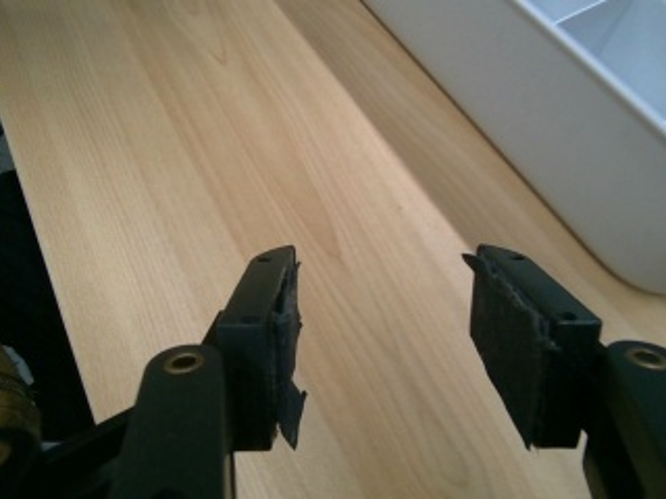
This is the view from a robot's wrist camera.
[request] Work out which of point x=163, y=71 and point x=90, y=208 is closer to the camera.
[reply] Point x=90, y=208
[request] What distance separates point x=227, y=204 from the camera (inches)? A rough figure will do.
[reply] About 9 inches
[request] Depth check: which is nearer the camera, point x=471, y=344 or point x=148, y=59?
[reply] Point x=471, y=344
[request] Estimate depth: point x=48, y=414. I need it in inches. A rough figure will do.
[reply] About 11 inches
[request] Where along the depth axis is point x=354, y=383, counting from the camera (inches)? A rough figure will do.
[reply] About 7 inches
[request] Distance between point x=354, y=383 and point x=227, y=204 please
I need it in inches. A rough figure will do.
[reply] About 4 inches
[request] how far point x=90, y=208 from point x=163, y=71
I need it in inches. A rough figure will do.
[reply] About 4 inches
